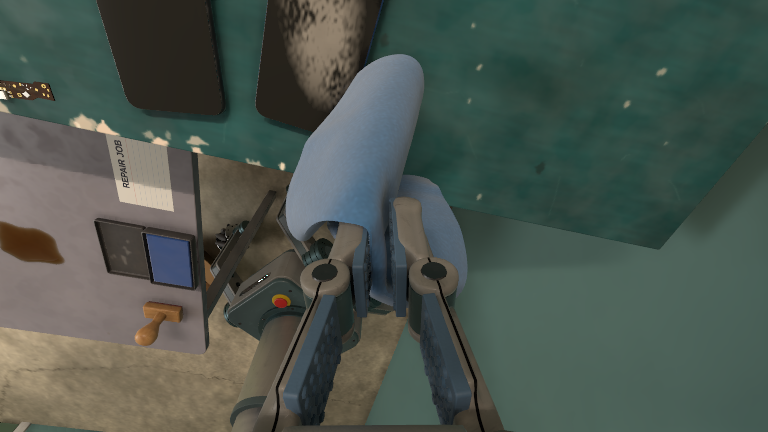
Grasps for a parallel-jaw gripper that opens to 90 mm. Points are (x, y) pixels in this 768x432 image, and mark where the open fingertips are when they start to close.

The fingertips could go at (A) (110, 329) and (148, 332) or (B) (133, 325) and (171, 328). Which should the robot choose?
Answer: B

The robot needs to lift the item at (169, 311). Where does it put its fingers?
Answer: [[133, 323], [172, 331]]

